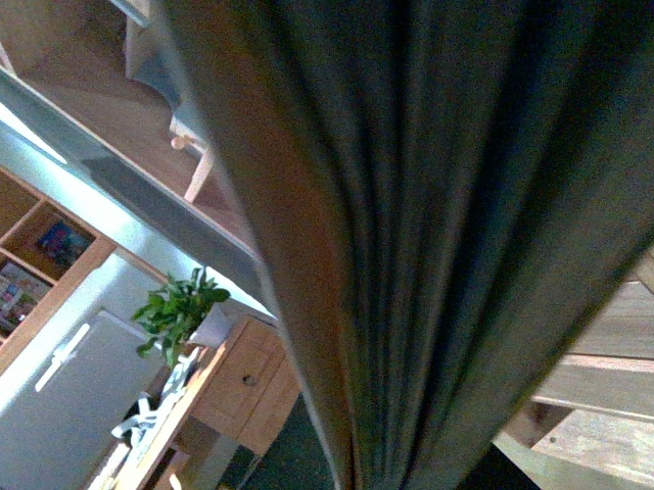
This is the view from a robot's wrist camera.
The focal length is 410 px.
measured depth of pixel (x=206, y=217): 80.2 cm.
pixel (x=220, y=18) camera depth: 7.1 cm.
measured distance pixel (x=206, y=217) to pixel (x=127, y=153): 18.3 cm.
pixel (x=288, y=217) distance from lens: 7.5 cm.
